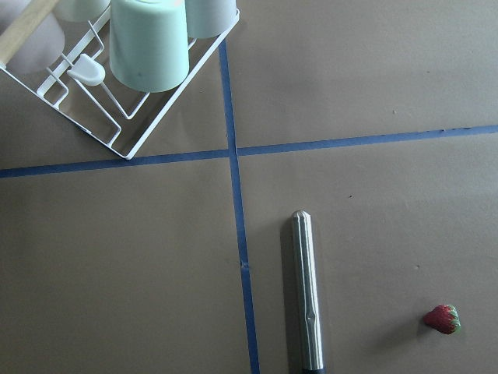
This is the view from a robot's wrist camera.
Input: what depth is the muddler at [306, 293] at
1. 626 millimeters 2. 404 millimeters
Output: 2
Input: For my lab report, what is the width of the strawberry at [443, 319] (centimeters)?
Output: 3.2 centimeters.
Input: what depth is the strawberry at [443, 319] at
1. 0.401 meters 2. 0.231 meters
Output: 1
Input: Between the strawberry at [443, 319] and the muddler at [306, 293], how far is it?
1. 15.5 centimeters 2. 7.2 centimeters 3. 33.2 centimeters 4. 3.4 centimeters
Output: 1
